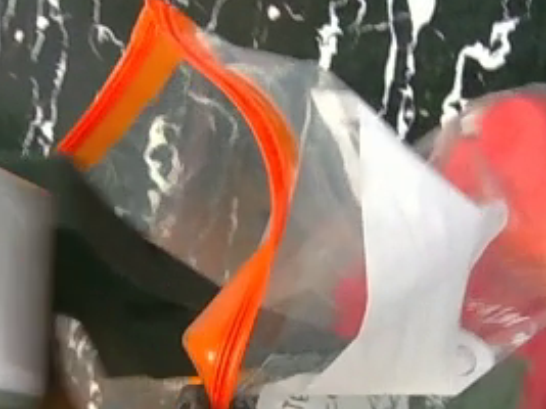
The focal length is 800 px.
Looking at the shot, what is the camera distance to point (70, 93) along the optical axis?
1.625ft

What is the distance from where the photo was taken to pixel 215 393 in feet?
0.422

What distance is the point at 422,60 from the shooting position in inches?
15.30

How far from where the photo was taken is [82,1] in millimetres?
501

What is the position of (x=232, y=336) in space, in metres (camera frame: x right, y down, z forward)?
(-0.007, 0.022, 0.130)

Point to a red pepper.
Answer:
[528,193]

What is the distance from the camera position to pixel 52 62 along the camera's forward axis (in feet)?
1.663

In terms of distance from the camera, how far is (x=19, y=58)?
52.1cm

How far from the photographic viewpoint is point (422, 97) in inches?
15.21

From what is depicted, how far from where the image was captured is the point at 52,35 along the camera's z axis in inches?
20.08

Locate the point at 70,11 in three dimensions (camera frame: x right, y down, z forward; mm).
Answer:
(-126, -118, 505)

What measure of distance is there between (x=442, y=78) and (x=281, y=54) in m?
0.088

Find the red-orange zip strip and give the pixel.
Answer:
(275, 217)
